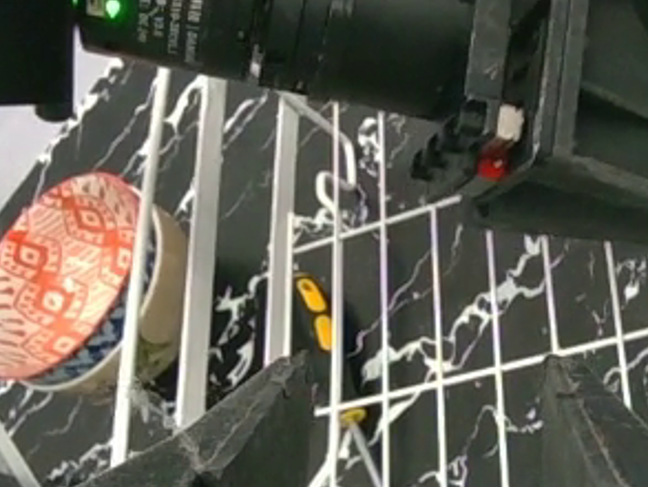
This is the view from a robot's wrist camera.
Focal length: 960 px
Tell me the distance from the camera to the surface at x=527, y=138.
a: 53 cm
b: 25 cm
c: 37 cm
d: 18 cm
b

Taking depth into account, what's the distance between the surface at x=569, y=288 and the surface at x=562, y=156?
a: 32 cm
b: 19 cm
b

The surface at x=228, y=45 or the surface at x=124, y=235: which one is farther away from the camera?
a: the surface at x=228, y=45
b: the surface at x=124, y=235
b

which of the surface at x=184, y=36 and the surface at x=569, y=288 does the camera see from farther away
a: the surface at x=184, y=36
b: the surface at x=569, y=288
b

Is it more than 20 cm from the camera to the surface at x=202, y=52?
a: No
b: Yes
b

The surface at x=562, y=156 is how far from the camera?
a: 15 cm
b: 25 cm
b

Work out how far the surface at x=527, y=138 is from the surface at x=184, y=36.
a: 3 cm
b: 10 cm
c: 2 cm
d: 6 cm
b

